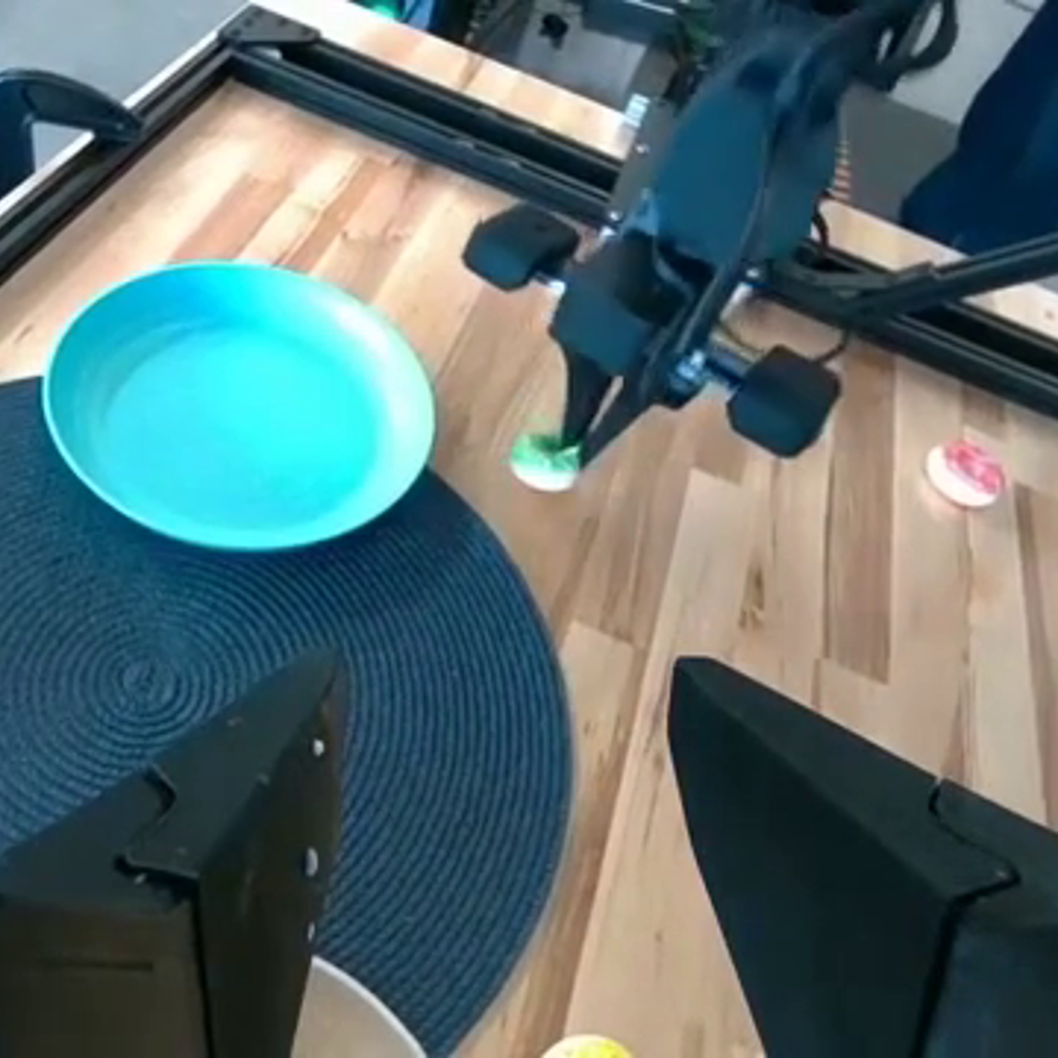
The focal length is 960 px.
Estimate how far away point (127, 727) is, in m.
0.410
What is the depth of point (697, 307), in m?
0.412
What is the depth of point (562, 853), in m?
0.425
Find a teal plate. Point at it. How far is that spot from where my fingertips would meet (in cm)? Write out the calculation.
Where the fingertips would meet: pixel (530, 706), depth ≈ 11.0 cm
Teal plate: pixel (236, 383), depth ≈ 54.1 cm
Forward = object depth - fingertip depth = 54.1 - 11.0 = 43.1 cm
Right of the fingertips ≈ -12.7 cm
Down from the fingertips ≈ -10.8 cm
Total distance = √(forward² + right² + down²) = √(43.1² + (-12.7)² + (-10.8)²) = 46.2 cm
